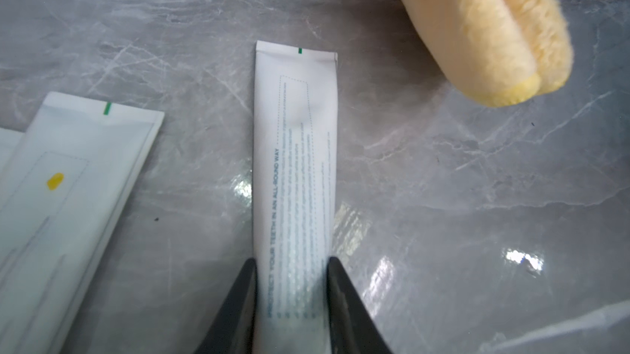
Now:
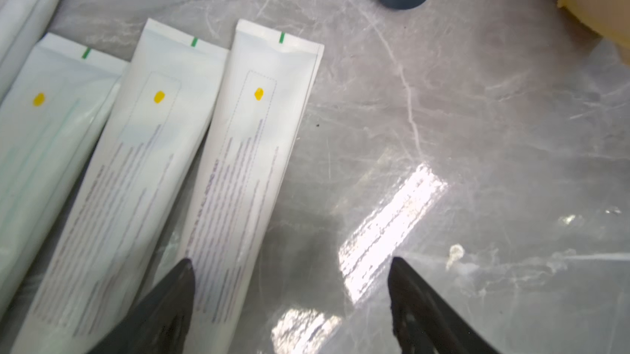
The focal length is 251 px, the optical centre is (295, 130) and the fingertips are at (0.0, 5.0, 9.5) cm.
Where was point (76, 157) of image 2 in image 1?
out of view
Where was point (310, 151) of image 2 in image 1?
[143, 257]
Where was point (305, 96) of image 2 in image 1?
[128, 175]
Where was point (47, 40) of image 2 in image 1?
out of view
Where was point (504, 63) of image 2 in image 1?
[379, 120]
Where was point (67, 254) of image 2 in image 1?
out of view
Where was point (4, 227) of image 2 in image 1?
out of view
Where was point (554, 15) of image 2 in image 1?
[419, 72]
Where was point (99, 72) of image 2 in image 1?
out of view
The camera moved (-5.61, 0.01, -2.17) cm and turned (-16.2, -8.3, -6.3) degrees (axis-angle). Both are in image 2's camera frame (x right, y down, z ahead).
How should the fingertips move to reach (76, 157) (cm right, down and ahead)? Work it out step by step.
Same point in image 1: out of view, so can't triangulate
Estimated depth ≈ 11.8 cm
Right of the camera = (x − centre x) × depth / focal length = (76 − 295) × 11.8 / 251 = -10.3 cm
Down from the camera = (y − centre y) × depth / focal length = (157 − 130) × 11.8 / 251 = 1.3 cm
Offset = (right, down, depth) − fingertips = (-10.3, 1.3, 11.8) − (0.0, 5.0, 9.5) = (-10.3, -3.7, 2.3) cm
Between the fingers? no
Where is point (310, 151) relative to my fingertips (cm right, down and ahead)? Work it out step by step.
Same point in image 1: (143, 257)
Lens distortion: small
With the camera's turn undone = (143, 257) rotated by (16.2, 8.3, 6.3) degrees = (192, 159)
Disparity in x = 192 − 310 = -118 px
Pixels from centre = 192 − 295 = -103 px
Depth = (focal length × move right − pixels from centre × move ahead) / disparity = (251 × (-5.61) − (-103) × (-2.17)) / (-118) = (-1408.11 − 223.51) / (-118) = -1631.62 / (-118) = 13.8 cm
Right of the camera = (x − centre x) × depth / focal length = (310 − 295) × 13.8 / 251 = 0.8 cm
Down from the camera = (y − centre y) × depth / focal length = (151 − 130) × 13.8 / 251 = 1.2 cm
Offset = (right, down, depth) − fingertips = (0.8, 1.2, 13.8) − (0.0, 5.0, 9.5) = (0.8, -3.8, 4.3) cm
Between the fingers? no
